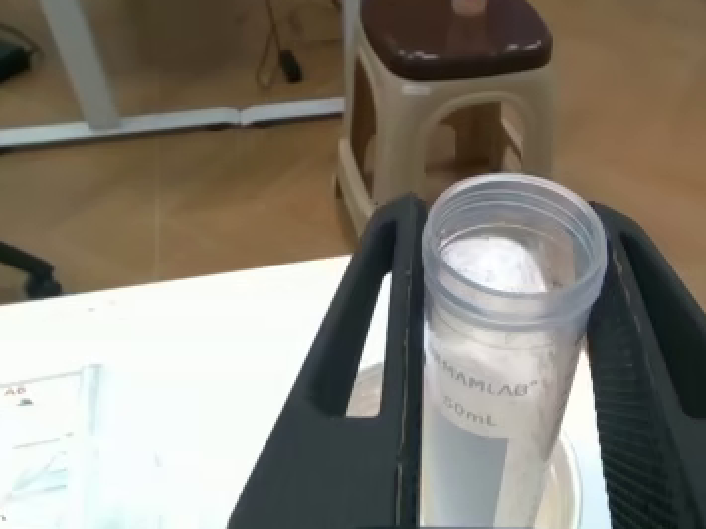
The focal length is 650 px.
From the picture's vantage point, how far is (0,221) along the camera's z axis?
4.682 ft

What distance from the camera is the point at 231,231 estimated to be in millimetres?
1388

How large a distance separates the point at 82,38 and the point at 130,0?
0.76 m

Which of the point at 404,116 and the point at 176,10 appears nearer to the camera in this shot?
the point at 404,116

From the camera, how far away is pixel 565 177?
1459 millimetres

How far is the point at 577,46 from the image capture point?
1849mm

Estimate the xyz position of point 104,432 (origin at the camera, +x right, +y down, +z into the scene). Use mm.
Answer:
(-74, 51, 210)

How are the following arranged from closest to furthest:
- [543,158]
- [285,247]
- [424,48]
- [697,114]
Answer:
1. [424,48]
2. [543,158]
3. [285,247]
4. [697,114]

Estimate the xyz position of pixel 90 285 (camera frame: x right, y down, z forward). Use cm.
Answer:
(-48.6, 3.9, 130.2)

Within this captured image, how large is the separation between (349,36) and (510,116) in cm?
40.1

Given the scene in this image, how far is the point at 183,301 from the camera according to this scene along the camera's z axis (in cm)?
32.2

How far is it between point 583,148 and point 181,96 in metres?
1.03

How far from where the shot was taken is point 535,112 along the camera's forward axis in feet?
3.37

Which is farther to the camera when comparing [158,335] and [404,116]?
[404,116]

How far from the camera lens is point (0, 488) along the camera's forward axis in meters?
0.20

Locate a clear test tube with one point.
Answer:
[494, 354]

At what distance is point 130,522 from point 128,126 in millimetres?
1501

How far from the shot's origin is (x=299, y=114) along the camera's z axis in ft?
5.33
